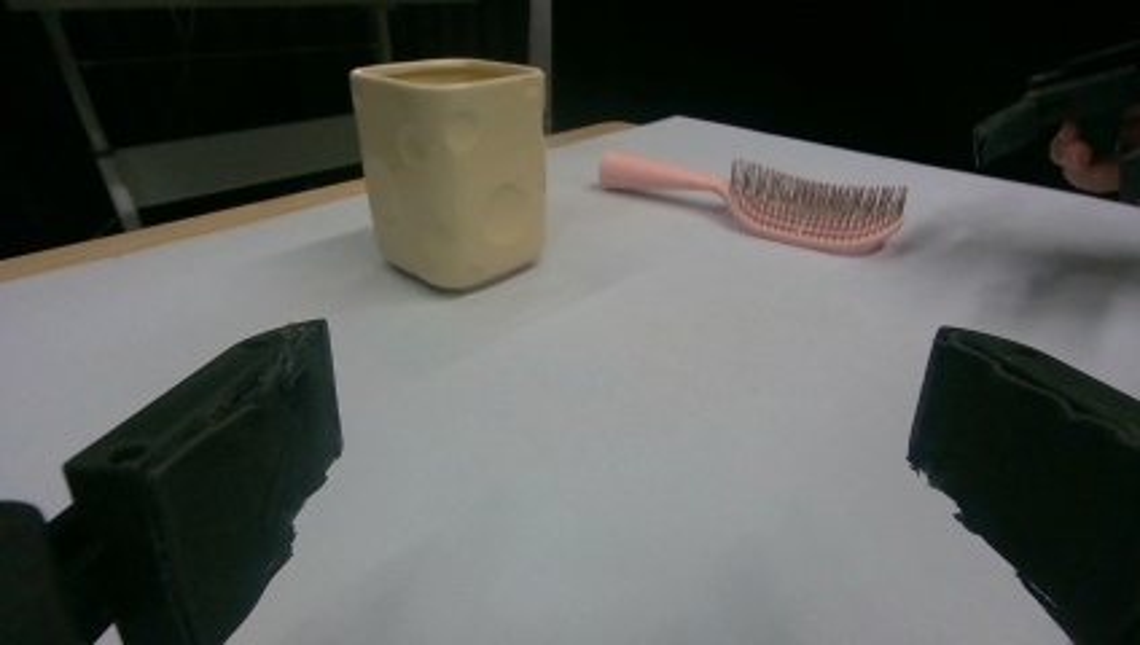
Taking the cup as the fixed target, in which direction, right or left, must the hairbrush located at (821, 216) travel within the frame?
left
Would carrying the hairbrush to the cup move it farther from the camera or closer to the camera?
closer
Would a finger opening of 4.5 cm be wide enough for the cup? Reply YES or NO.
NO
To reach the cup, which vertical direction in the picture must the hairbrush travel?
up
